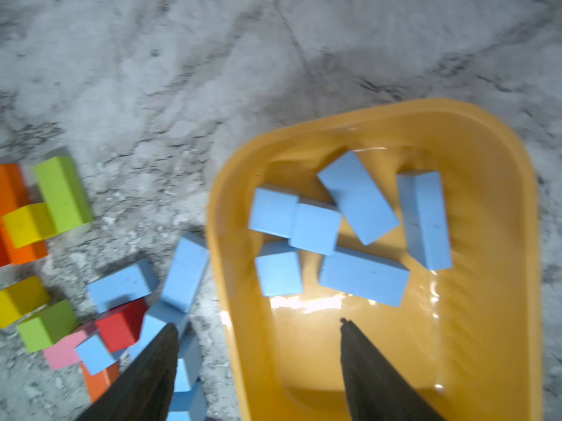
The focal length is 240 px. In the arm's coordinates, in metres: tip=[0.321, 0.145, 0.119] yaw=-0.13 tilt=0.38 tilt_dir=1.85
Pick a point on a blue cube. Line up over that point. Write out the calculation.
Blue cube: at (370, 276)
Going straight down, the gripper lands at: (278, 267)
Error right in the image ≈ 0.068 m
Error up in the image ≈ -0.007 m
Image right, in the arm's axes = (cos(yaw), sin(yaw)) = (cos(-0.13), sin(-0.13)) = (0.992, -0.130)
Image up, in the arm's axes = (-sin(yaw), cos(yaw)) = (0.130, 0.992)
Move = error right × image right + error up × image up = 0.068 × (0.992, -0.130) + (-0.007) × (0.130, 0.992) = (0.067, -0.016) m
Target = tip + move = (0.321, 0.145) + (0.067, -0.016) = (0.388, 0.129) m
Distance to move = √(0.067² + (-0.016)²) = 0.069 m
Lined up to begin with (within 0.02 m)? 0.069 ≥ 0.02, so no
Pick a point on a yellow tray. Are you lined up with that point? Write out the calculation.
Yellow tray: at (459, 339)
Going straight down, the gripper lands at: (278, 267)
Error right in the image ≈ 0.131 m
Error up in the image ≈ -0.048 m
Image right, in the arm's axes = (cos(yaw), sin(yaw)) = (cos(-0.13), sin(-0.13)) = (0.992, -0.130)
Image up, in the arm's axes = (-sin(yaw), cos(yaw)) = (0.130, 0.992)
Move = error right × image right + error up × image up = 0.131 × (0.992, -0.130) + (-0.048) × (0.130, 0.992) = (0.124, -0.065) m
Target = tip + move = (0.321, 0.145) + (0.124, -0.065) = (0.445, 0.080) m
Distance to move = √(0.124² + (-0.065)²) = 0.140 m
Lined up (within 0.02 m)? 0.140 ≥ 0.02, so no
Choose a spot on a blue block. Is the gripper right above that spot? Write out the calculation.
Blue block: at (363, 205)
Going straight down, the gripper lands at: (278, 267)
Error right in the image ≈ 0.059 m
Error up in the image ≈ 0.042 m
Image right, in the arm's axes = (cos(yaw), sin(yaw)) = (cos(-0.13), sin(-0.13)) = (0.992, -0.130)
Image up, in the arm's axes = (-sin(yaw), cos(yaw)) = (0.130, 0.992)
Move = error right × image right + error up × image up = 0.059 × (0.992, -0.130) + 0.042 × (0.130, 0.992) = (0.064, 0.034) m
Target = tip + move = (0.321, 0.145) + (0.064, 0.034) = (0.385, 0.179) m
Distance to move = √(0.064² + 0.034²) = 0.072 m
Lined up (within 0.02 m)? 0.072 ≥ 0.02, so no
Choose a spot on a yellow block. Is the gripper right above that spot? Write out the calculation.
Yellow block: at (19, 299)
Going straight down, the gripper lands at: (278, 267)
Error right in the image ≈ -0.249 m
Error up in the image ≈ -0.053 m
Image right, in the arm's axes = (cos(yaw), sin(yaw)) = (cos(-0.13), sin(-0.13)) = (0.992, -0.130)
Image up, in the arm's axes = (-sin(yaw), cos(yaw)) = (0.130, 0.992)
Move = error right × image right + error up × image up = -0.249 × (0.992, -0.130) + (-0.053) × (0.130, 0.992) = (-0.254, -0.020) m
Target = tip + move = (0.321, 0.145) + (-0.254, -0.020) = (0.067, 0.125) m
Distance to move = √((-0.254)² + (-0.020)²) = 0.255 m
Lined up (within 0.02 m)? 0.255 ≥ 0.02, so no
